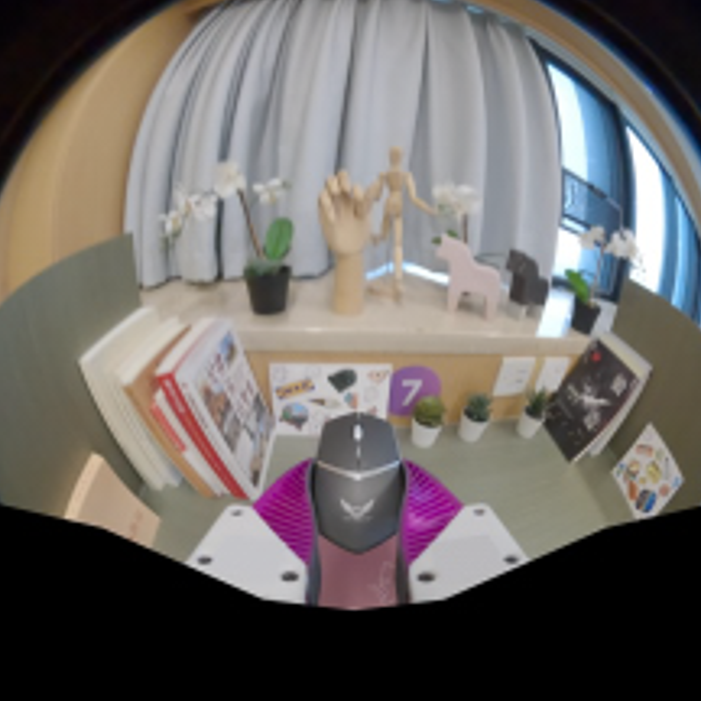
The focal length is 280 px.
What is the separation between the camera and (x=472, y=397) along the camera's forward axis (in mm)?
523

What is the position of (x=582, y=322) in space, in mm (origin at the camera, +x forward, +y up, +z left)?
(522, 70, -573)

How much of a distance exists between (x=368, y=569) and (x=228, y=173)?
0.596 metres

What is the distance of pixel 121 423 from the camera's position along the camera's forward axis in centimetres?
29.9

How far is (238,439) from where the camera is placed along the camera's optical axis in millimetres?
378

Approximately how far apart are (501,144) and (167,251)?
109.8 centimetres

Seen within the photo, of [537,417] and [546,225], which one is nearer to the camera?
[537,417]

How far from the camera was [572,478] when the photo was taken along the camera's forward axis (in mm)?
402

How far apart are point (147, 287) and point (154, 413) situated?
0.593 m

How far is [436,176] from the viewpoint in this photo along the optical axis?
694 millimetres

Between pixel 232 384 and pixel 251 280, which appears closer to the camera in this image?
pixel 232 384

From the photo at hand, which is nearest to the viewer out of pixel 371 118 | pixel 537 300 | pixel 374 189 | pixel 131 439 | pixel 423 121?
pixel 131 439

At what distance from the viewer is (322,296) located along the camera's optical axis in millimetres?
598

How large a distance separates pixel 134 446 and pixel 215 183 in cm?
42.3

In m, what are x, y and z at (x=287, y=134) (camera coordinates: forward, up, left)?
(0.576, 0.574, 0.170)

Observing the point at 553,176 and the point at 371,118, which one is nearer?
the point at 371,118

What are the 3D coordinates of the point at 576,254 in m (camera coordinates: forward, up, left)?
(0.965, 0.461, -1.073)

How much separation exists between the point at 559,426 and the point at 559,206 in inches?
29.32

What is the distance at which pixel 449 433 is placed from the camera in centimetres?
54.9

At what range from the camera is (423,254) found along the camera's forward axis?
0.832m

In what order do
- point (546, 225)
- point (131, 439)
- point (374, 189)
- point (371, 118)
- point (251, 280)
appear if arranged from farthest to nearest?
point (546, 225) → point (371, 118) → point (251, 280) → point (374, 189) → point (131, 439)

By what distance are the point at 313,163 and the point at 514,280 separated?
21.45 inches

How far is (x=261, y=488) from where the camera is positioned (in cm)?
40.7
